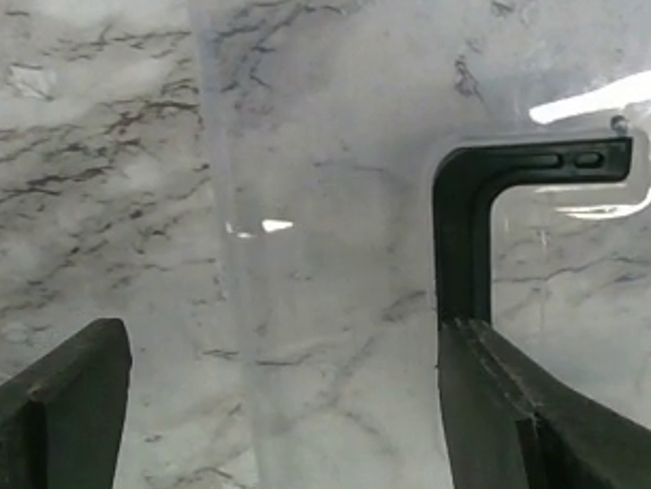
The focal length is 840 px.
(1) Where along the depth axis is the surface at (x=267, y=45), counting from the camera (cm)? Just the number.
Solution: 18.6
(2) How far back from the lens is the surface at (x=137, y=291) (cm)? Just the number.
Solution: 21.4
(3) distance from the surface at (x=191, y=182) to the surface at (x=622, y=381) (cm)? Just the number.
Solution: 11.9
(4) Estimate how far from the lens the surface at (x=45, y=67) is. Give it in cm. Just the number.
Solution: 19.1
